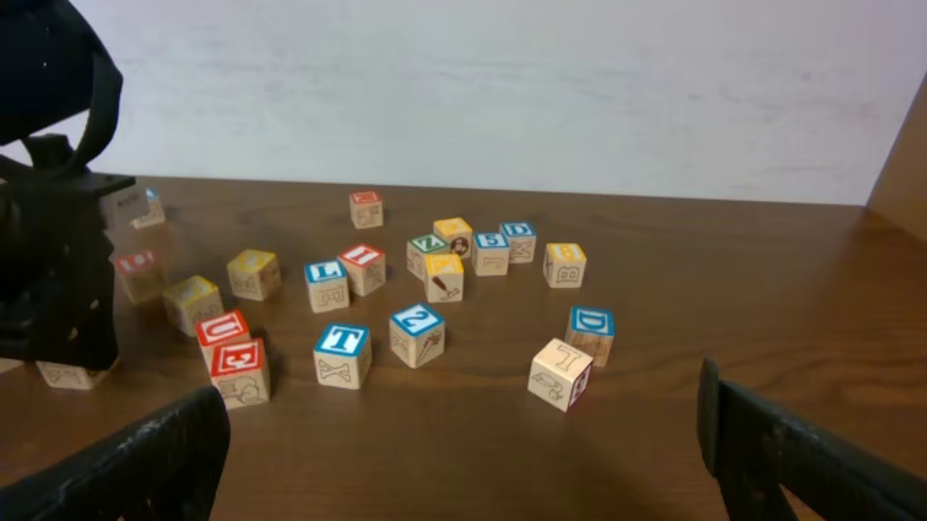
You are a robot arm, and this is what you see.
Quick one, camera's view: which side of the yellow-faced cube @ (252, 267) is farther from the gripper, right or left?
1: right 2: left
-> 2
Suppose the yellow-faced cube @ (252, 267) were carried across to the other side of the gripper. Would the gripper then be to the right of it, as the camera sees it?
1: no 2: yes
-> 1
